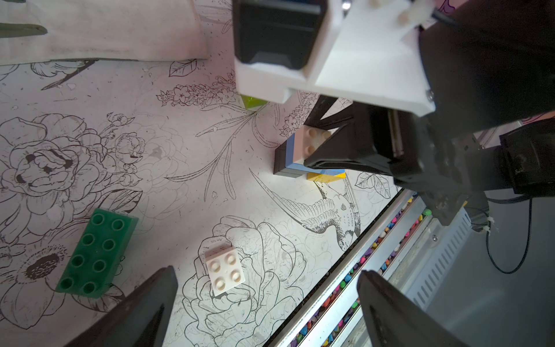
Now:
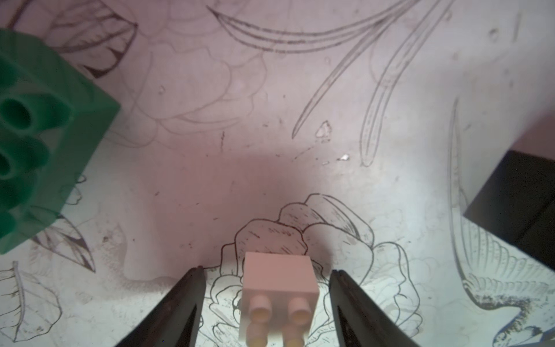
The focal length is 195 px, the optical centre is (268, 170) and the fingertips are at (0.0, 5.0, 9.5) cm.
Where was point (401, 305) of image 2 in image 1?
[287, 250]
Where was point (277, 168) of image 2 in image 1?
[203, 214]
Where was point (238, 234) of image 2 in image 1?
[199, 250]
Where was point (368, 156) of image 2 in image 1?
[233, 195]
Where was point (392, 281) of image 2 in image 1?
[275, 240]
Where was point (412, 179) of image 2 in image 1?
[252, 196]
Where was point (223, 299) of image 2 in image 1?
[204, 295]
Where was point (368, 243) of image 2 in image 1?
[253, 227]
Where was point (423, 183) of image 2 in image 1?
[257, 195]
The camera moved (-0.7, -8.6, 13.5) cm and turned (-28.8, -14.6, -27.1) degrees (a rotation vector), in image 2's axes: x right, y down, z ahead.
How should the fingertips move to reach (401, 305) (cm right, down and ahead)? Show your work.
Same point in image 1: (287, 250)
Lens distortion: small
Without the rotation = (287, 250) rotated by (28.8, 14.6, 27.1) degrees = (320, 163)
Shift in y = 163 − 305 = -142 px
Pixels from centre = 163 − 170 = -7 px
Depth = (focal length × move down − pixels from centre × move ahead) / shift = (195 × (-8.6) − (-7) × 13.5) / (-142) = (-1677 − (-94.5)) / (-142) = -1582.5 / (-142) = 11.1 cm
Right of the camera ≈ 7.6 cm
Down from the camera ≈ 7.2 cm
Offset = (right, down, depth) − fingertips = (7.6, 7.2, 11.1) − (0.0, 5.0, 9.5) = (7.6, 2.2, 1.6) cm
If I closed now, would that point be between the fingertips? no
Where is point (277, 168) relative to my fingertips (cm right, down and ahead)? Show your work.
Same point in image 1: (203, 214)
Lens distortion: small
Without the rotation = (203, 214) rotated by (28.8, 14.6, 27.1) degrees = (263, 94)
Shift in y = 94 − 168 = -74 px
Pixels from centre = 94 − 170 = -76 px
Depth = (focal length × move down − pixels from centre × move ahead) / shift = (195 × (-8.6) − (-76) × 13.5) / (-74) = (-1677 − (-1026)) / (-74) = -651 / (-74) = 8.8 cm
Right of the camera = (x − centre x) × depth / focal length = (277 − 268) × 8.8 / 195 = 0.4 cm
Down from the camera = (y − centre y) × depth / focal length = (168 − 170) × 8.8 / 195 = -0.1 cm
Offset = (right, down, depth) − fingertips = (0.4, -0.1, 8.8) − (0.0, 5.0, 9.5) = (0.4, -5.1, -0.7) cm
If I closed now, would that point be between the fingertips? no
